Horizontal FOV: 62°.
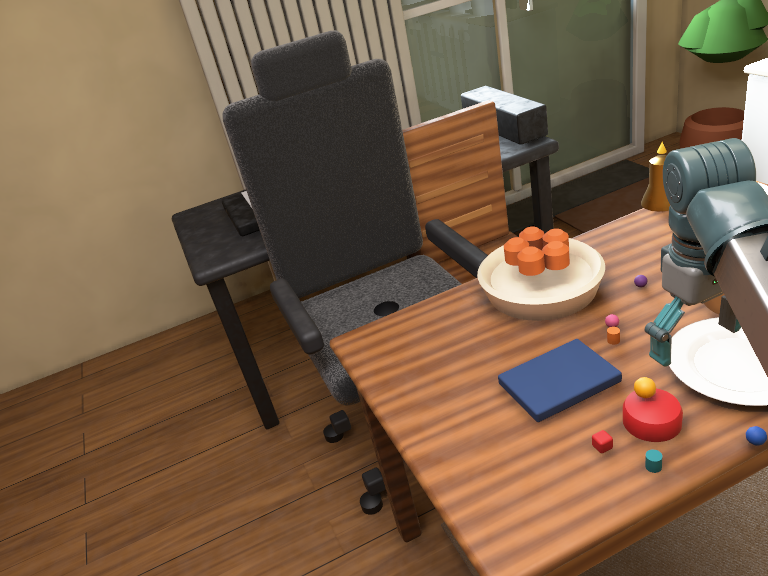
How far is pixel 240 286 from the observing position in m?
3.273

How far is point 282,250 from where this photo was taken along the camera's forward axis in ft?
6.542

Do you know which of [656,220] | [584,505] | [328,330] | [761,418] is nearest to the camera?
[584,505]

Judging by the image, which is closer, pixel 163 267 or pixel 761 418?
pixel 761 418

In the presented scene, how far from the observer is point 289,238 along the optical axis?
1986mm

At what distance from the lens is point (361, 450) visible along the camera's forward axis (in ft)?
7.440

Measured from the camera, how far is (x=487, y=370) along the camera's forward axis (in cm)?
137.4

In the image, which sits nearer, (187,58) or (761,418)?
(761,418)

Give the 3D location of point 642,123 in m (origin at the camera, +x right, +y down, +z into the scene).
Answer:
(1.504, -0.957, 3.742)

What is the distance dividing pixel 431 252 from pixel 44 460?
1747 mm

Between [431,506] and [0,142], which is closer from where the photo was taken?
[431,506]

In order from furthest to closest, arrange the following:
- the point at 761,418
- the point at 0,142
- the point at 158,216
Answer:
the point at 158,216
the point at 0,142
the point at 761,418

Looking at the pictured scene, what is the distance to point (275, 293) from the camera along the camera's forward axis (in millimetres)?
1915

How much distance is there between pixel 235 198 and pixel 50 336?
50.93 inches

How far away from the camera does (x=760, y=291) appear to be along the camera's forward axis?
564mm

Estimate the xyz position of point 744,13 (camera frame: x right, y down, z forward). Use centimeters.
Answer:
(166.8, -127.0, 297.6)

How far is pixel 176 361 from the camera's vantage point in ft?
9.715

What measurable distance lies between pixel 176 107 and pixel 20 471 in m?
1.616

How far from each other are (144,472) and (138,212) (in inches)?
46.25

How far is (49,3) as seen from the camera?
96.44 inches

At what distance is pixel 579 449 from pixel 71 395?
2.487 meters

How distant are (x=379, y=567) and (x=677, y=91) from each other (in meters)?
3.336

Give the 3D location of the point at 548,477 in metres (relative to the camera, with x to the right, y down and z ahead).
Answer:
(0.284, 0.328, 1.112)
